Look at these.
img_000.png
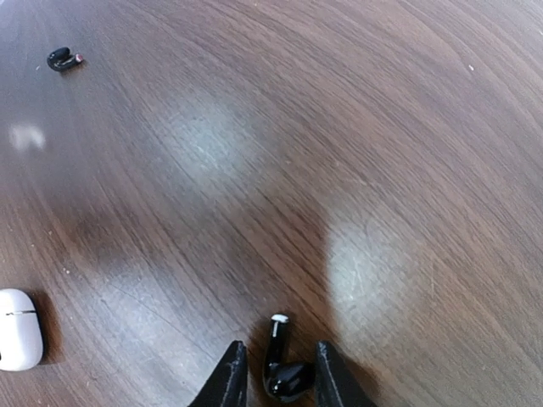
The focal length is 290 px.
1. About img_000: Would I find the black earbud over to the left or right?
Left
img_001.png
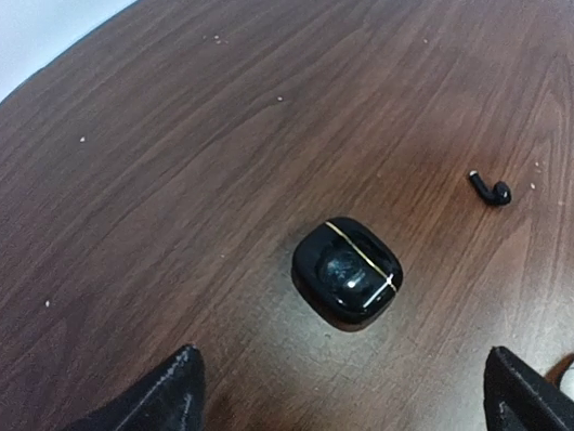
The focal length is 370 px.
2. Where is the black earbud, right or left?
Right
